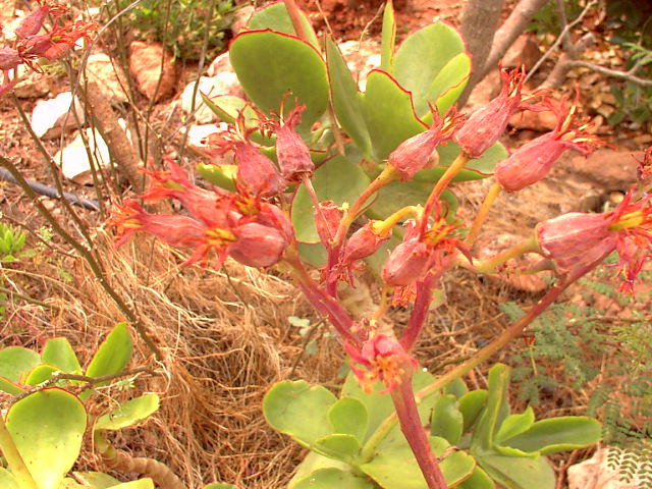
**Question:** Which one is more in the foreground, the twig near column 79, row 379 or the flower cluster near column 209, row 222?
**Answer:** the flower cluster

